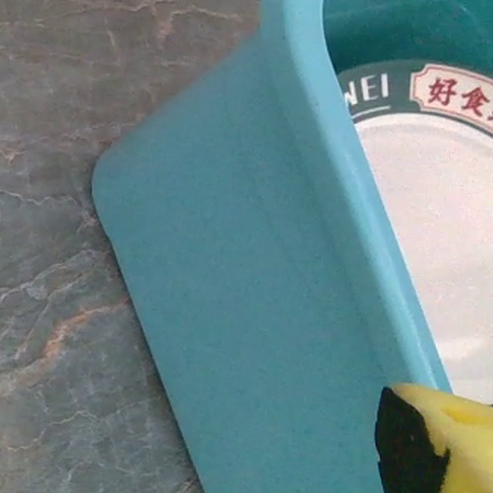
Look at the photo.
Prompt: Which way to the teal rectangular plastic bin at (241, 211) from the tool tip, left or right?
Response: right

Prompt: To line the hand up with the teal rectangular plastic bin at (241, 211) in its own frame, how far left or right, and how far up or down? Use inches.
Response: 1.0 to the right, then 1.1 down

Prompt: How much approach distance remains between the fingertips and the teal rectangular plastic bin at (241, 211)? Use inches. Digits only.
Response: 5.0

